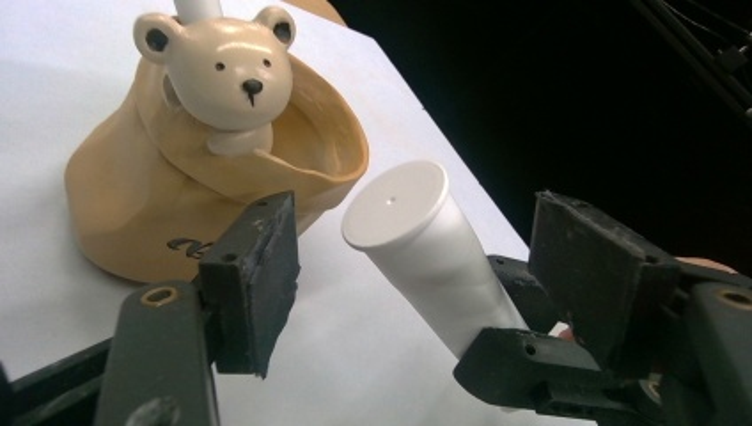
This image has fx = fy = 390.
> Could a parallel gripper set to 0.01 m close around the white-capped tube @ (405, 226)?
no
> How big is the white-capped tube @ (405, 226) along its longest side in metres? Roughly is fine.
0.05 m
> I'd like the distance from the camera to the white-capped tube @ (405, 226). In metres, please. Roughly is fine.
0.08 m
